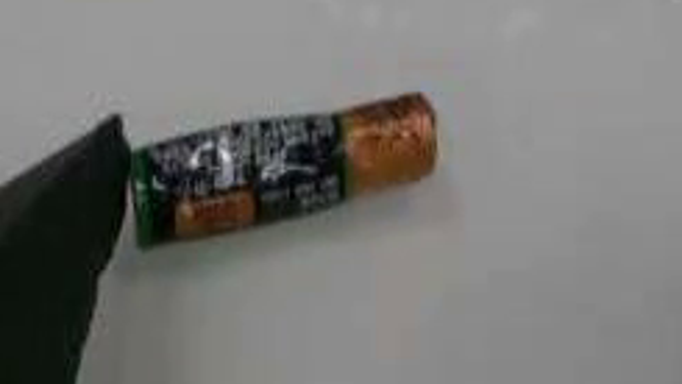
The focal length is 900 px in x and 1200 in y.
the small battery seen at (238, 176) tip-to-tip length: 41mm
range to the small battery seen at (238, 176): 117mm
